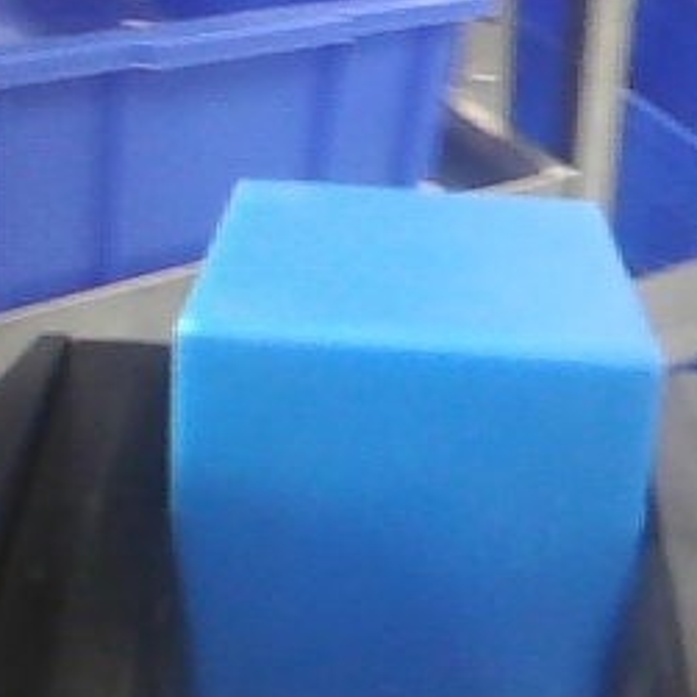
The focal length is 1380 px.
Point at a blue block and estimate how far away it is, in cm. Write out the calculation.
Pixel: (409, 476)
Endpoints: (171, 462), (648, 484)
Span in the image = sqrt((648 - 171)**2 + (484 - 462)**2) = 478 px
Physical span ~ 3.2 cm
Depth = focal length * physical span / span in the image = 1380 * 3.2 / 478 = 9.2 cm
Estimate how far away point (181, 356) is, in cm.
9.5
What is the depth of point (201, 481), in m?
0.094
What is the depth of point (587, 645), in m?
0.099
